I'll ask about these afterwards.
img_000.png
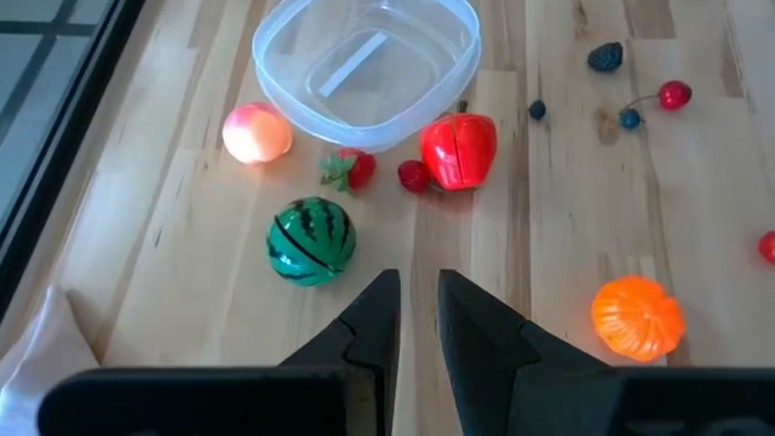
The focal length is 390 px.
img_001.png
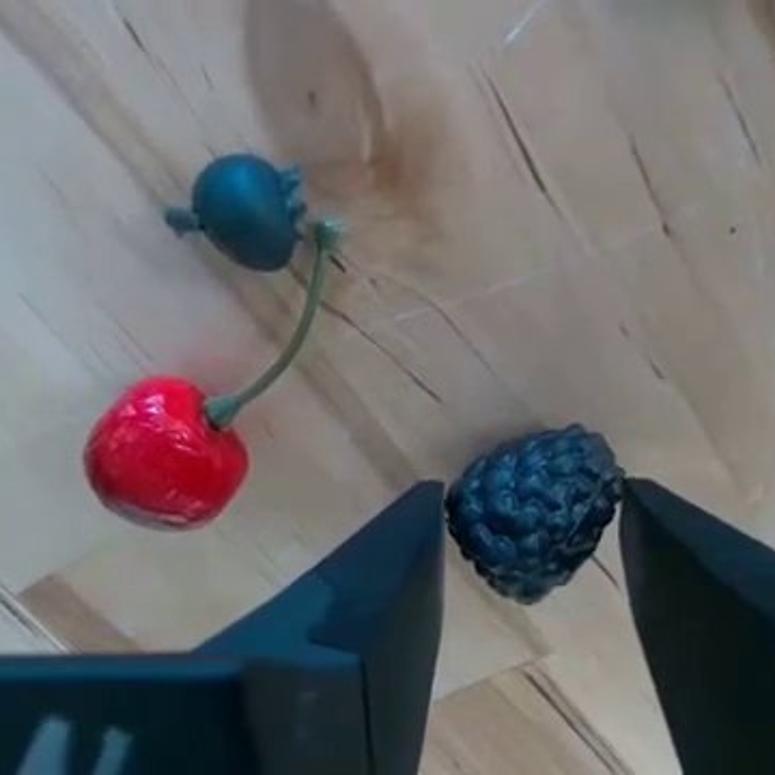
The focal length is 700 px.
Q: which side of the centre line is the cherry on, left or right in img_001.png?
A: left
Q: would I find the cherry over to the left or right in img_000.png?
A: right
